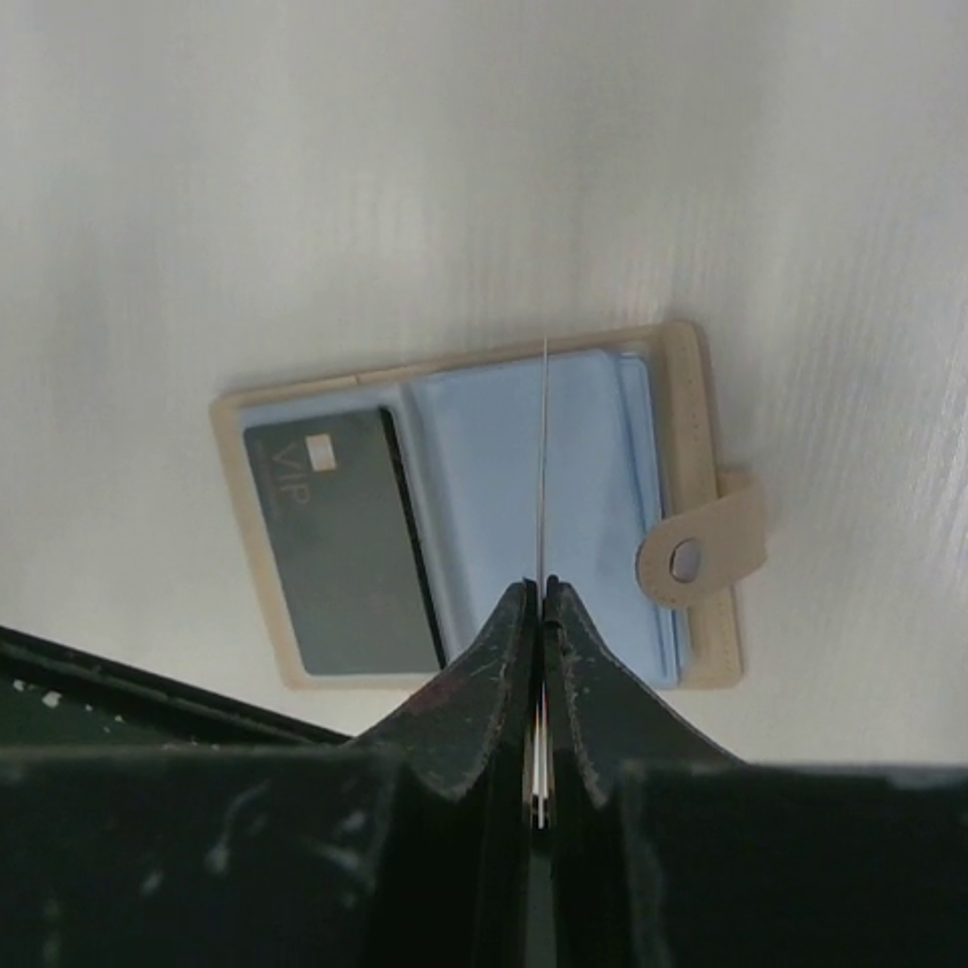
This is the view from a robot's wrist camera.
### Suppose a toss meant for the tan strap located at (704, 549) hit the black credit card located at (327, 472) instead. Did it go wide to the left or right of the target, as seen by the camera? Format: JSON
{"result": "left"}

### After a top-bottom mirror of this image, would the black credit card located at (327, 472) sit in the right or left half? Format: JSON
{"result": "left"}

### Compared with the tan strap located at (704, 549), is the black credit card located at (327, 472) the object that calls for a narrower grip from the robot hand? Format: JSON
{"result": "no"}

### Assuming x increases rightward, does the tan strap located at (704, 549) have a smaller x-coordinate than the image's centre pixel? Format: JSON
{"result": "no"}

